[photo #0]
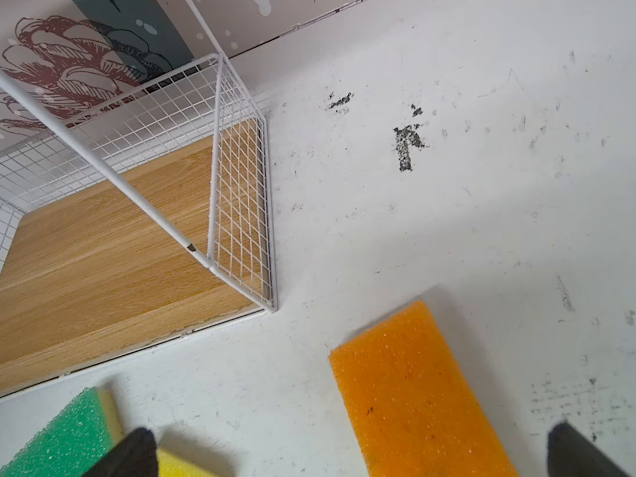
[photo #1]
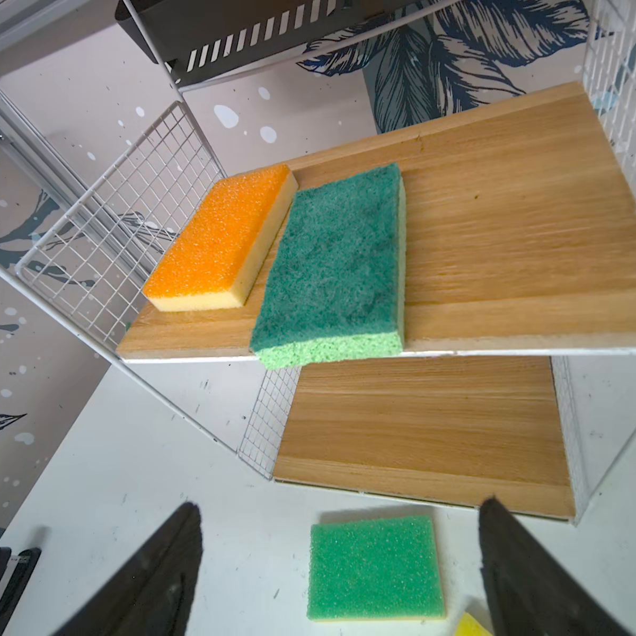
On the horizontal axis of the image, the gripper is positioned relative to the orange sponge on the right.
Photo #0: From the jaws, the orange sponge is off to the right as seen in the photo.
